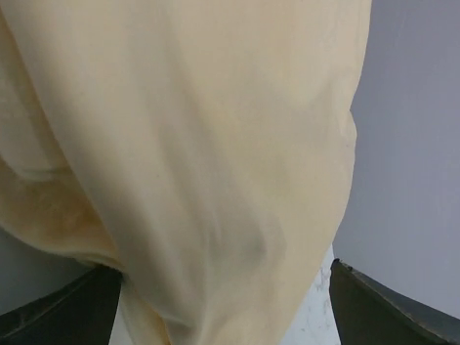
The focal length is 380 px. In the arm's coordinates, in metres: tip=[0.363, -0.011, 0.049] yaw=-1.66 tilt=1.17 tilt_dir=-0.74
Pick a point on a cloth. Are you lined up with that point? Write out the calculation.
Cloth: at (157, 133)
Where the gripper would land, going straight down: (221, 273)
Error right in the image: about -0.042 m
Error up in the image: about 0.046 m
Image right, in the arm's axes = (cos(yaw), sin(yaw)) = (cos(-1.66), sin(-1.66)) = (-0.089, -0.996)
Image up, in the arm's axes = (-sin(yaw), cos(yaw)) = (0.996, -0.089)
Move = error right * image right + error up * image up = -0.042 * (-0.089, -0.996) + 0.046 * (0.996, -0.089) = (0.050, 0.038) m
Goal = tip + move = (0.363, -0.011) + (0.050, 0.038) = (0.413, 0.027) m
Length of the move = sqrt(0.050^2 + 0.038^2) = 0.063 m
Lined up (within 0.02 m)? 0.063 >= 0.02, so no
